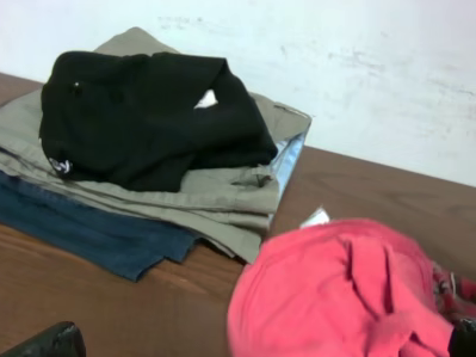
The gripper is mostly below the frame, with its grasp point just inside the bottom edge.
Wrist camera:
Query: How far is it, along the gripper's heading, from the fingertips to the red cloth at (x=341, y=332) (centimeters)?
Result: about 14.2 cm
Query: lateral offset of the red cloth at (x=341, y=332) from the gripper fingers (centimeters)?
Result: 5.3 cm right
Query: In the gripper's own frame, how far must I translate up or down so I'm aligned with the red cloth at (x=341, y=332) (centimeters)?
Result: 13.6 cm down
